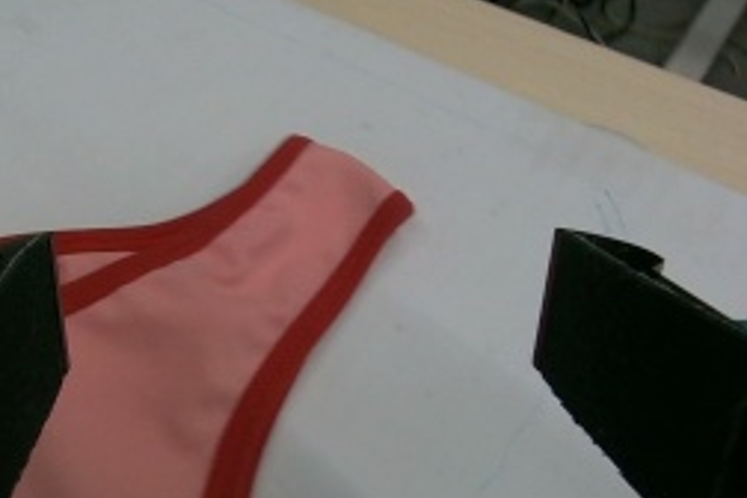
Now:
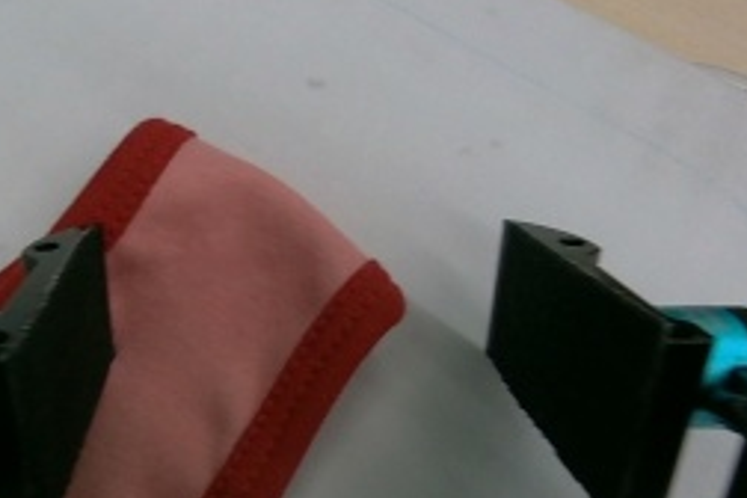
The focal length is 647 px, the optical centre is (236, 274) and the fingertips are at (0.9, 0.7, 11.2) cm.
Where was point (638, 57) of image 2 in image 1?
[539, 114]
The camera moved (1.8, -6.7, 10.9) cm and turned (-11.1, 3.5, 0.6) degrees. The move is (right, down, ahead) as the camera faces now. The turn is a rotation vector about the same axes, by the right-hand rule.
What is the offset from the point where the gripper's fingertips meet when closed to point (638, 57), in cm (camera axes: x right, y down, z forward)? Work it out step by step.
Match in image 1: (539, 114)
Lens distortion: small
With the camera's turn undone = (539, 114) rotated by (11.1, -3.5, -0.6) degrees = (509, -24)
Shift in x = 509 - 638 = -129 px
Pixels from centre = 509 - 236 = 273 px
Depth = (focal length * move right - pixels from centre * move ahead) / shift = (647 * 1.8 - 273 * 10.9) / (-129) = (1164.6 - 2975.7) / (-129) = -1811.1 / (-129) = 14.0 cm
Right of the camera: about 8.8 cm
Down from the camera: about -4.8 cm
From the fingertips = (right, down, depth) - fingertips = (8.8, -4.8, 14.0) - (0.9, 0.7, 11.2) = (7.9, -5.5, 2.8) cm
Between the fingers? no
